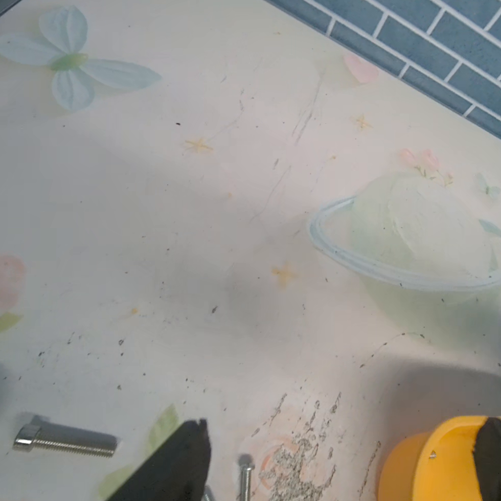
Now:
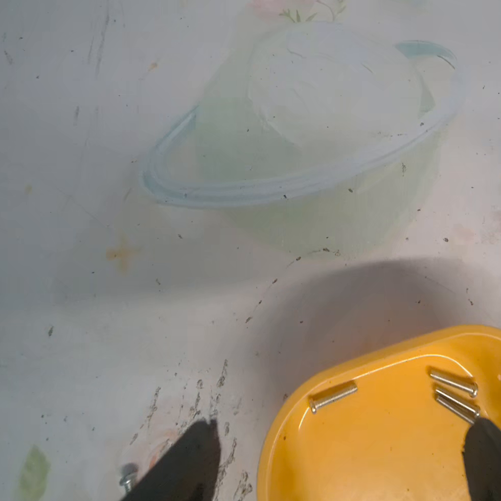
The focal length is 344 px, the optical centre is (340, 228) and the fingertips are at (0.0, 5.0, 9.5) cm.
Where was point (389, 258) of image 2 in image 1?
[462, 361]
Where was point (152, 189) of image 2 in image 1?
[314, 237]
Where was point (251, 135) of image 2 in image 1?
[385, 232]
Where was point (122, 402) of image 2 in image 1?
[254, 395]
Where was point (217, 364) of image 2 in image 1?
[333, 393]
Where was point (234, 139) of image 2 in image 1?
[374, 230]
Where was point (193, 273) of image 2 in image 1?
[330, 312]
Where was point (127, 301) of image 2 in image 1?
[278, 311]
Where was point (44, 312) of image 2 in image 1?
[213, 292]
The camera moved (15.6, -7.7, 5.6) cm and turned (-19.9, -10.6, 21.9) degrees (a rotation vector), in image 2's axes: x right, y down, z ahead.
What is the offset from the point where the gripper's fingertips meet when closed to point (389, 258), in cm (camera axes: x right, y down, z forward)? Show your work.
Match in image 1: (462, 361)
Lens distortion: small
Without the rotation = (462, 361) rotated by (19.9, 10.6, -21.9) degrees = (552, 175)
Shift in x = 552 - 389 = 163 px
Pixels from centre = 552 - 340 = 212 px
Depth = (focal length × move right - pixels from centre × move ahead) / shift = (344 × 15.6 - 212 × 5.6) / 163 = (5366.4 - 1187.2) / 163 = 4179.2 / 163 = 25.6 cm
Right of the camera = (x - centre x) × depth / focal length = (389 - 340) × 25.6 / 344 = 3.6 cm
Down from the camera = (y - centre y) × depth / focal length = (258 - 228) × 25.6 / 344 = 2.2 cm
Offset = (right, down, depth) - fingertips = (3.6, 2.2, 25.6) - (0.0, 5.0, 9.5) = (3.6, -2.8, 16.1) cm
If I closed now, would that point be between the fingertips? no
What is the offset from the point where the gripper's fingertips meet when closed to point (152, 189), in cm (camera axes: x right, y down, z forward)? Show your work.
Match in image 1: (314, 237)
Lens distortion: small
Without the rotation = (314, 237) rotated by (19.9, 10.6, -21.9) degrees = (359, 113)
Shift in x = 359 - 152 = 207 px
Pixels from centre = 359 - 340 = 19 px
Depth = (focal length × move right - pixels from centre × move ahead) / shift = (344 × 15.6 - 19 × 5.6) / 207 = (5366.4 - 106.4) / 207 = 5260 / 207 = 25.4 cm
Right of the camera ≈ -13.9 cm
Down from the camera ≈ -2.7 cm
Offset = (right, down, depth) - fingertips = (-13.9, -2.7, 25.4) - (0.0, 5.0, 9.5) = (-13.9, -7.7, 15.9) cm
If I closed now, would that point be between the fingertips? no
